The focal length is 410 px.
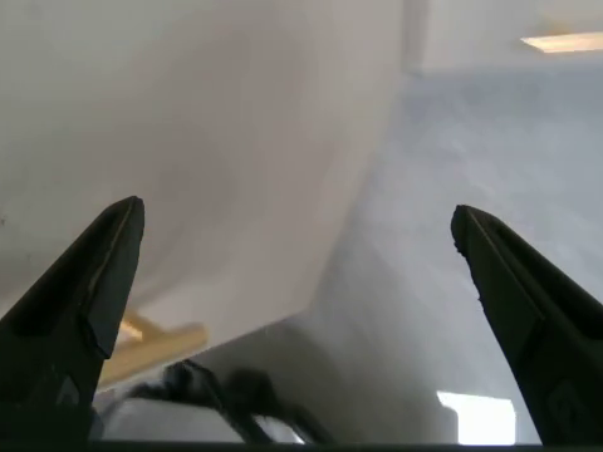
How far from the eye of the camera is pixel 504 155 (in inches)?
27.00

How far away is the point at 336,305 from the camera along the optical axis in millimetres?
711

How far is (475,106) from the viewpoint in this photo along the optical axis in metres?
0.702

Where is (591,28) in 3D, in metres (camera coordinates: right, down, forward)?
(0.338, -0.232, 0.504)

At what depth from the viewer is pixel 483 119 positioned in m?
0.697

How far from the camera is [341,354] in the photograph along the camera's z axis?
2.296 feet

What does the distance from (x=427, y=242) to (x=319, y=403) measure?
32.6 cm

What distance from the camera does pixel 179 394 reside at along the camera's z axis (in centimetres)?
54.1

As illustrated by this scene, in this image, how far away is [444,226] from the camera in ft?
2.270

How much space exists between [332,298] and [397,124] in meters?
0.321

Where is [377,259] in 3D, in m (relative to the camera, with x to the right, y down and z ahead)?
(0.127, 0.056, 0.705)

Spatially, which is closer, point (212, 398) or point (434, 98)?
point (212, 398)

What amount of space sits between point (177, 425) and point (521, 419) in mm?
513

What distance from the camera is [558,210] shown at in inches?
25.93

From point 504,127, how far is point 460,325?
0.328 m

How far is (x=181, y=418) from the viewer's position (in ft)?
1.654

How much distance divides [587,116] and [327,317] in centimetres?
51.7

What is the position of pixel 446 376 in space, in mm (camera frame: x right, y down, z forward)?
(225, 234, 659)

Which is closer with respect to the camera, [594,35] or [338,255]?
[594,35]

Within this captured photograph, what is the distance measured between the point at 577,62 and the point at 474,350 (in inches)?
17.92
